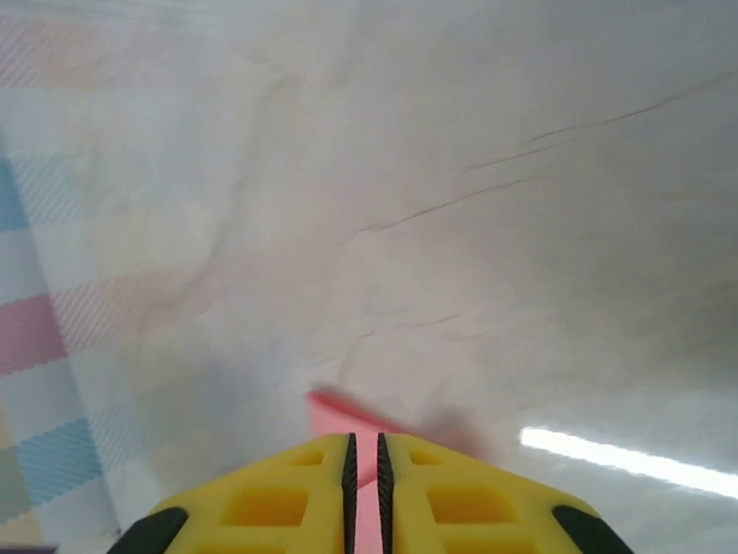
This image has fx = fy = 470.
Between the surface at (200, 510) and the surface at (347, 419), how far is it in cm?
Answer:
Measured in 3D, the distance from the surface at (347, 419) to the surface at (200, 510) is 12.0cm.
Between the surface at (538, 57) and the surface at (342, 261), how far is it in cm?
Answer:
Measured in 3D, the distance from the surface at (342, 261) to the surface at (538, 57) is 8.6cm.
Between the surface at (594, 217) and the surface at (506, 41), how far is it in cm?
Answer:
Measured in 3D, the distance from the surface at (506, 41) to the surface at (594, 217) is 4.3cm.
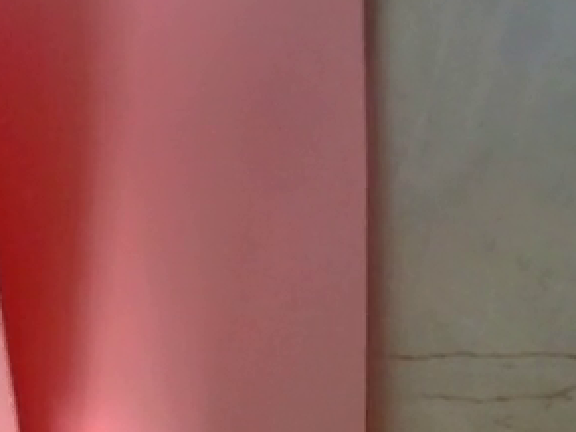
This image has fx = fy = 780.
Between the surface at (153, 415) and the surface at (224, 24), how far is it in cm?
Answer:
Measured in 3D, the distance from the surface at (224, 24) to the surface at (153, 415) is 4.7cm.
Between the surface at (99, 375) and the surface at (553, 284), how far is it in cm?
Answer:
Measured in 3D, the distance from the surface at (553, 284) to the surface at (99, 375) is 5.6cm.
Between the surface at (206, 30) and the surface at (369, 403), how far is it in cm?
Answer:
Measured in 3D, the distance from the surface at (369, 403) to the surface at (206, 30) is 3.9cm.
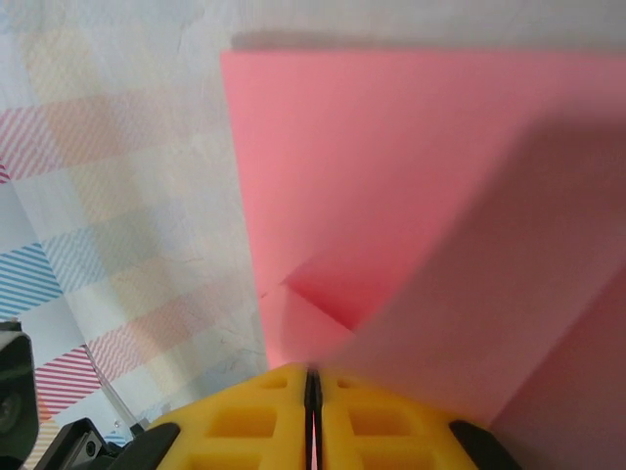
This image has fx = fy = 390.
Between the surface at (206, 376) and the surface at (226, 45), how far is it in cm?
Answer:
Measured in 3D, the distance from the surface at (226, 45) to the surface at (206, 376) is 13.9cm.
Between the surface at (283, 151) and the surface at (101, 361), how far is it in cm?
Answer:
Measured in 3D, the distance from the surface at (101, 361) to the surface at (283, 151) is 50.3cm.
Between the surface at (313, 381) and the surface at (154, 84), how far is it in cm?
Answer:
Measured in 3D, the distance from the surface at (154, 84) to the surface at (313, 381) is 8.5cm.
